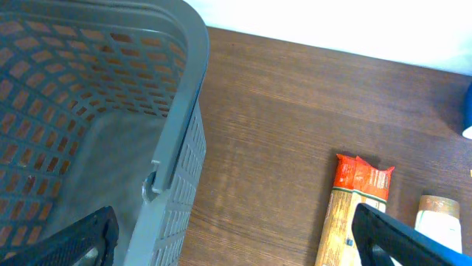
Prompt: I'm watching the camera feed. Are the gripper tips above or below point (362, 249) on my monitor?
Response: Above

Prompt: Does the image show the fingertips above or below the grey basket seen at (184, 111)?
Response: Below

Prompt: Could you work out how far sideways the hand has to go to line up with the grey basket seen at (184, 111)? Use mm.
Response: 38 mm left

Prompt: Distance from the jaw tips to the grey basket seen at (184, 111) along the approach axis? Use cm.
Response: Around 10 cm

